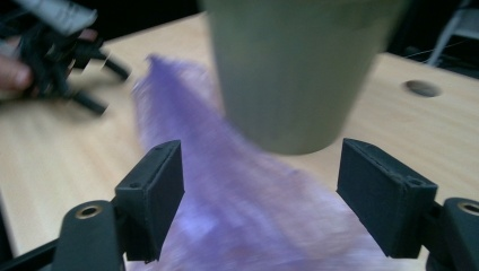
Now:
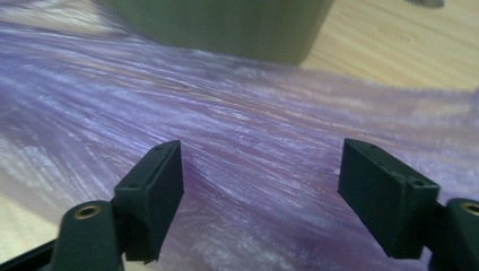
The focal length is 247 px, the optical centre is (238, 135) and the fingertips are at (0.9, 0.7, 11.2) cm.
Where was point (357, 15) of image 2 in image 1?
[376, 105]
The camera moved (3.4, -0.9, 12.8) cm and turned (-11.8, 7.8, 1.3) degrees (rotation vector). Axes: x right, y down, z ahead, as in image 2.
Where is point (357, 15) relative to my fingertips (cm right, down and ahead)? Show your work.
In image 1: (376, 105)
Lens distortion: small
Corrected for the turn = (376, 105) rotated by (11.8, -7.8, -1.3) degrees = (339, 52)
Disparity in y = 52 - 15 = 37 px
Pixels from centre = 52 - 135 = -83 px
Depth = (focal length * move down - pixels from centre * move ahead) / disparity = (247 * (-0.9) - (-83) * 12.8) / 37 = (-222.3 - (-1062.4)) / 37 = 840.1 / 37 = 22.7 cm
Right of the camera: about 11.0 cm
Down from the camera: about -11.2 cm
From the fingertips = (right, down, depth) - fingertips = (11.0, -11.2, 22.7) - (0.9, 0.7, 11.2) = (10.1, -11.9, 11.5) cm
Would closing now pinch that exact spot? no
